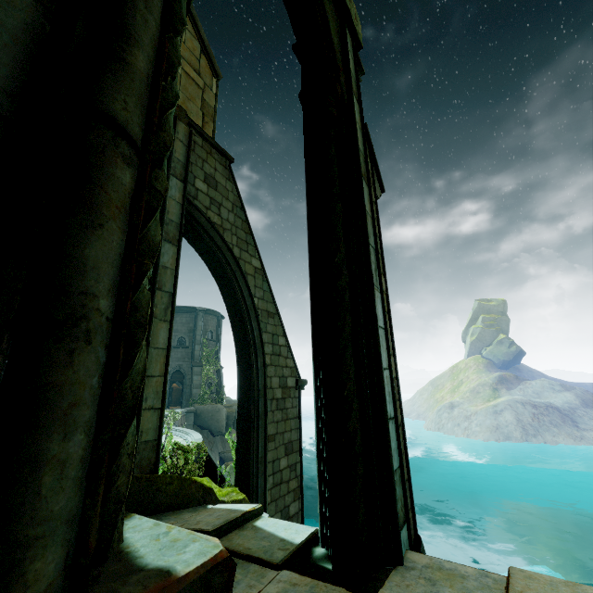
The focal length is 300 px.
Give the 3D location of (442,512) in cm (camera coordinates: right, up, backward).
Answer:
(1410, -2091, -2866)

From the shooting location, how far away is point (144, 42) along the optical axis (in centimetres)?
111

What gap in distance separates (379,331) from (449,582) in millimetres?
2116

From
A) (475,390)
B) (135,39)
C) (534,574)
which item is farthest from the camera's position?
(475,390)

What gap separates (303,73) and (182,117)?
13.3ft

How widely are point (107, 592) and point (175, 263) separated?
5.78 metres

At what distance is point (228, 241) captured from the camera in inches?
298

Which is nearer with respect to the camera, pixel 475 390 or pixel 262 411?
pixel 262 411

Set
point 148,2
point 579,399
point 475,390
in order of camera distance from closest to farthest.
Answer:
1. point 148,2
2. point 579,399
3. point 475,390

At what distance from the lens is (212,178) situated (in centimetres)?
745

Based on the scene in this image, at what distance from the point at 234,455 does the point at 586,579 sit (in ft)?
93.9

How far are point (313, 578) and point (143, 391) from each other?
373 centimetres

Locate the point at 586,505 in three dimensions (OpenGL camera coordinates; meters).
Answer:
(24.35, -17.57, -24.94)

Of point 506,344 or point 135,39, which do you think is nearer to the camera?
point 135,39

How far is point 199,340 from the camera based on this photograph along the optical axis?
1174 inches

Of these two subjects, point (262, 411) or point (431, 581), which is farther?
point (262, 411)

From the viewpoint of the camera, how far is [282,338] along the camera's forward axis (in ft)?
29.4

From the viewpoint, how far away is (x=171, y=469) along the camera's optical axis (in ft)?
19.2

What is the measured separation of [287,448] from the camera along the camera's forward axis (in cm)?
825

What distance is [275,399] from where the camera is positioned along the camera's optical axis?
8141mm

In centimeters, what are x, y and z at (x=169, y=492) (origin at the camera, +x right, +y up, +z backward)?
(-171, -263, -398)

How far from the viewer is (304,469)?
5462 cm

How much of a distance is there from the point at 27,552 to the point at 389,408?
9.95 ft
